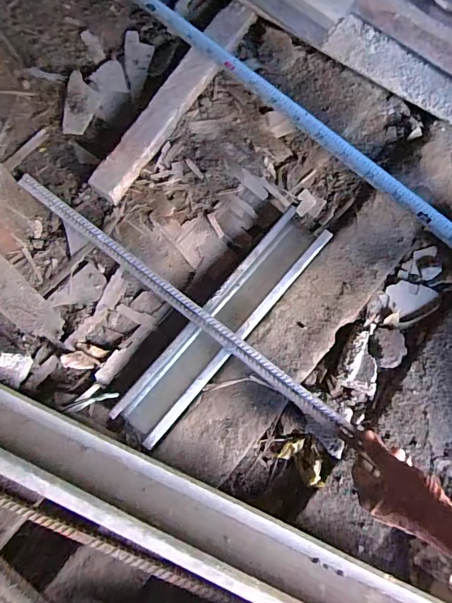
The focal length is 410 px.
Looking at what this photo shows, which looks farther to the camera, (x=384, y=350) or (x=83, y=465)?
(x=384, y=350)

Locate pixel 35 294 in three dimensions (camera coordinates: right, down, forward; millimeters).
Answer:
(-281, -11, 610)

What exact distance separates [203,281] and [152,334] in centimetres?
10.8

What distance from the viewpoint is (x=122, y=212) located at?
629mm

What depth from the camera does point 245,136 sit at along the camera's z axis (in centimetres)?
65.6

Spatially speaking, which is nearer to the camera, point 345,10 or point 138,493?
point 138,493

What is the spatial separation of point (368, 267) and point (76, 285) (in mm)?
441

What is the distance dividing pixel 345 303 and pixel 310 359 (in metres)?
0.101

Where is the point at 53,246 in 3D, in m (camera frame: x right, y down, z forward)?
(-0.263, -0.083, 0.631)

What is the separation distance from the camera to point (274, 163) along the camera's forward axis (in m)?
0.649

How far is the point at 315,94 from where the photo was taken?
67.6cm

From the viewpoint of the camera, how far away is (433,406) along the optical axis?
59.2cm

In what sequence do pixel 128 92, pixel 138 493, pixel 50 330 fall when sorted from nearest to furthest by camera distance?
pixel 138 493 < pixel 50 330 < pixel 128 92

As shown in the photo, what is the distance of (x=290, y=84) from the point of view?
0.680 meters

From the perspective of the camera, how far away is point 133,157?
2.010 ft

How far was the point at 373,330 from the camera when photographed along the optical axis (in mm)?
632

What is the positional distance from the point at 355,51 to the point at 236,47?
0.189 m

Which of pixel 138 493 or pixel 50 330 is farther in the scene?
pixel 50 330

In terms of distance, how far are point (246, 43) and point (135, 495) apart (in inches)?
27.13

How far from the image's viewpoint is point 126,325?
60.7cm

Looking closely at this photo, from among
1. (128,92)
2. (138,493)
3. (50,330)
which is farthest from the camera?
(128,92)

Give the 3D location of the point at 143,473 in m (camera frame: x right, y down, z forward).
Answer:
(-0.108, 0.223, 0.539)

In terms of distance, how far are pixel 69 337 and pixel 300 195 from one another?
0.410 metres
